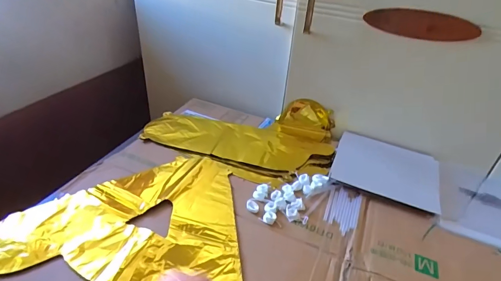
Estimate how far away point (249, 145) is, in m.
0.678
